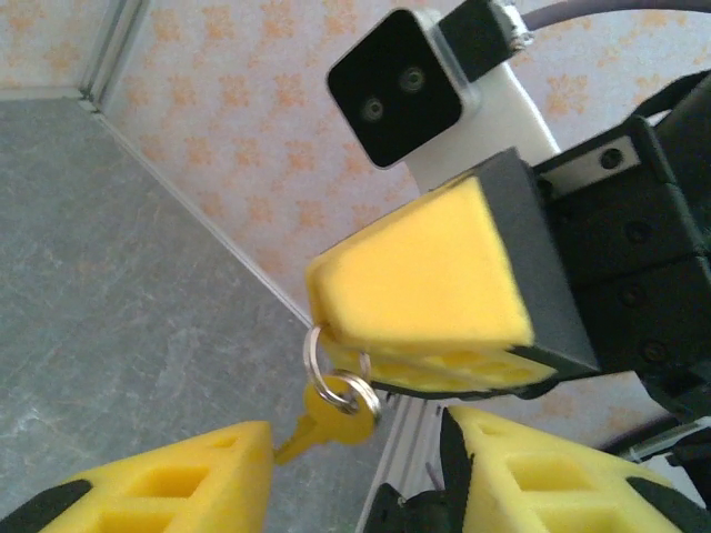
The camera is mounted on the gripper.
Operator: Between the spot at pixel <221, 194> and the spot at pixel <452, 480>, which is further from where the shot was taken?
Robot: The spot at pixel <221, 194>.
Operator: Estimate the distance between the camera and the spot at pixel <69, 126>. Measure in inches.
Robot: 24.6 inches.
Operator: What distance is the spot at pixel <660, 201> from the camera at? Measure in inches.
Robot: 4.3 inches.
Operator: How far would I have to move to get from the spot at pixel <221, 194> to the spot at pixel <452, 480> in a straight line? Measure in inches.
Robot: 28.7 inches.
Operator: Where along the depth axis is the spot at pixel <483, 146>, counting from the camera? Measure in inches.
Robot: 5.6 inches.
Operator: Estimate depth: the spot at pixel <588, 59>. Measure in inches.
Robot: 20.1 inches.
